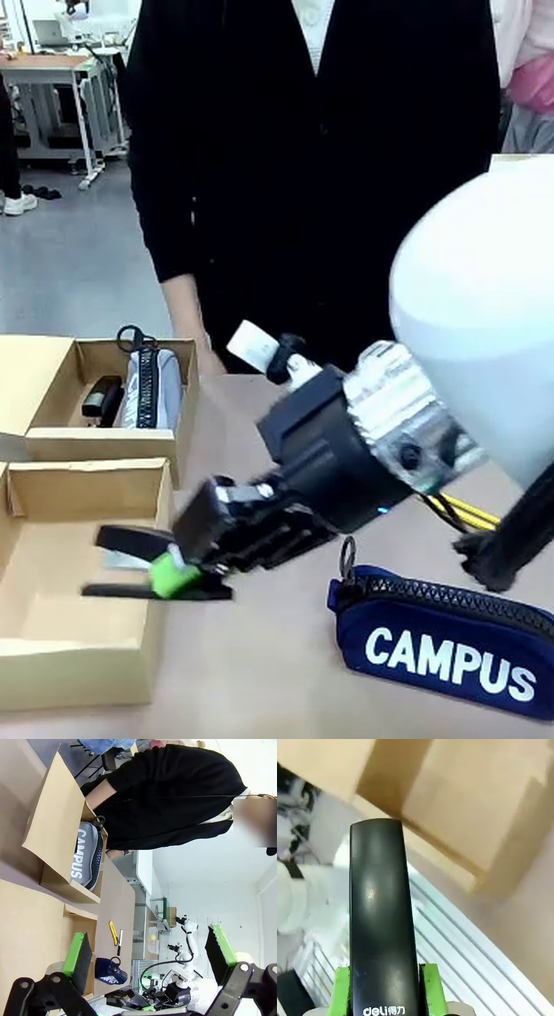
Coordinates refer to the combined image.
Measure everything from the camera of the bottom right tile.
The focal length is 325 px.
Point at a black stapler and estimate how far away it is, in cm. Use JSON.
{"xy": [376, 909], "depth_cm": 13.8}
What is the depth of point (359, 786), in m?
0.349
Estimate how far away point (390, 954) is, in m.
0.131
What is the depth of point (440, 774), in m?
0.362
